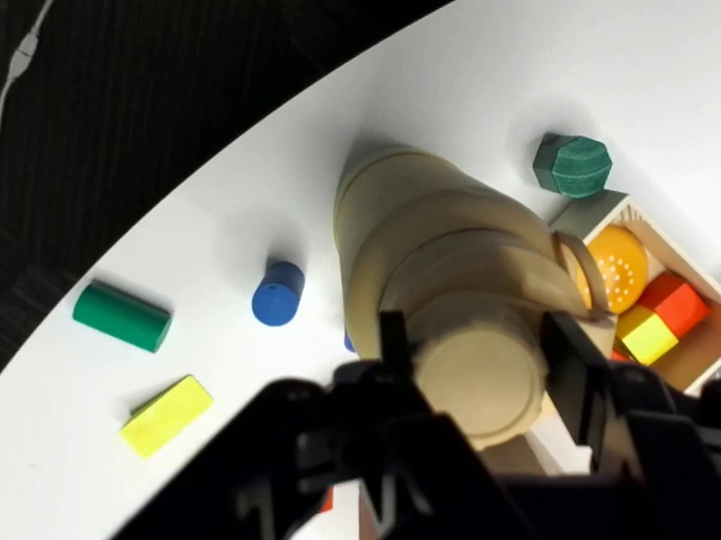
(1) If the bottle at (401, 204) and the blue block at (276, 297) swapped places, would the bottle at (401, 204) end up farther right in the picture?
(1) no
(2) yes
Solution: (1) no
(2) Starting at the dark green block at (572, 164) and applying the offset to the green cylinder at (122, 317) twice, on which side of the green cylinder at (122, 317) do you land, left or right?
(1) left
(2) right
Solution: (1) left
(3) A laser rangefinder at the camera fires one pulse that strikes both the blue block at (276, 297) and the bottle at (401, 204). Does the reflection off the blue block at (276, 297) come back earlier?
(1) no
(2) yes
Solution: (1) no
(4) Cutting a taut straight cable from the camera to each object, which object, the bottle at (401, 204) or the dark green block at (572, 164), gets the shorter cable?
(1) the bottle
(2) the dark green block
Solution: (1) the bottle
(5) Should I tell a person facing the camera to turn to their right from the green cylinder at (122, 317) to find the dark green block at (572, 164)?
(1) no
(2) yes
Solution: (1) no
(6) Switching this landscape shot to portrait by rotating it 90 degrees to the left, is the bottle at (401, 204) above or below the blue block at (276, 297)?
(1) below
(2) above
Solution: (2) above
